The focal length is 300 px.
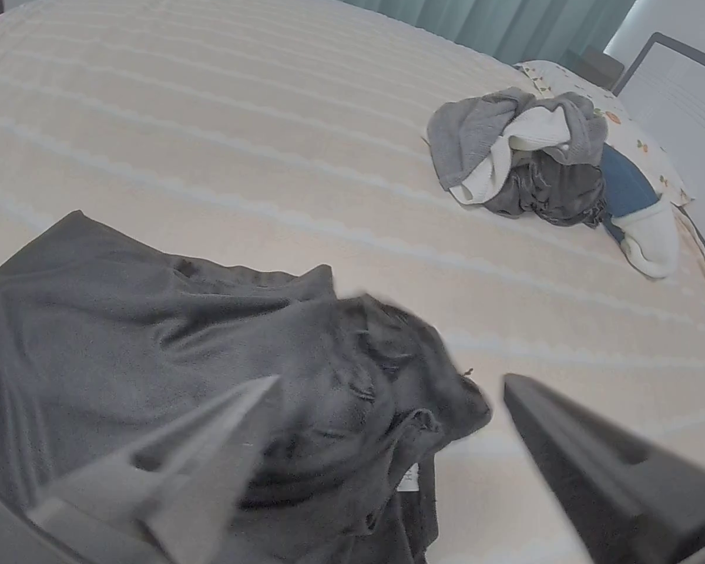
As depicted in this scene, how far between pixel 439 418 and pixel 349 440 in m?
0.058

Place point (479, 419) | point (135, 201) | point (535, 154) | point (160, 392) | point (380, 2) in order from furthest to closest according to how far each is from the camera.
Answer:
1. point (380, 2)
2. point (535, 154)
3. point (135, 201)
4. point (479, 419)
5. point (160, 392)

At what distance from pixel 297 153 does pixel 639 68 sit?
1.393 m

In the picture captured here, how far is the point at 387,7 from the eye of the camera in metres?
1.042

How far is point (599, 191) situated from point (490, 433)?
1.263ft

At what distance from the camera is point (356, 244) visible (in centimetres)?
24.9

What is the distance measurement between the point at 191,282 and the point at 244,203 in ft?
0.293

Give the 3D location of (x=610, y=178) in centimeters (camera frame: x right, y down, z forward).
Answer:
(37.9, -14.0, 33.7)

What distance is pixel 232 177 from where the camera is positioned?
0.835ft

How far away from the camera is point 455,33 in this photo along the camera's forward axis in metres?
1.080

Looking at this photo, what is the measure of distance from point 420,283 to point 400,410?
10.4 cm

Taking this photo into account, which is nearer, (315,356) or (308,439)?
(308,439)

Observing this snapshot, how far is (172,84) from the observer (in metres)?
0.309

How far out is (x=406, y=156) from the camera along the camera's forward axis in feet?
1.105

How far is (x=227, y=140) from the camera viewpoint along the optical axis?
278mm

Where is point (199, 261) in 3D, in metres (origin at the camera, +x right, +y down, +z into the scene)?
(-0.104, -0.011, 0.198)

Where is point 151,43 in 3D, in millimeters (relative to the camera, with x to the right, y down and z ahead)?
(-344, -369, 358)

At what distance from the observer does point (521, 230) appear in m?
0.319

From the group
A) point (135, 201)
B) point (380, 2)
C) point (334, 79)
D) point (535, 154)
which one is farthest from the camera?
point (380, 2)

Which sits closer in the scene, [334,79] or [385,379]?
[385,379]

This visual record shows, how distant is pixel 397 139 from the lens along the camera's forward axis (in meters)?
0.352

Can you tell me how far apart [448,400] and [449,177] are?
23.5 cm

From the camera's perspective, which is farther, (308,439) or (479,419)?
(479,419)
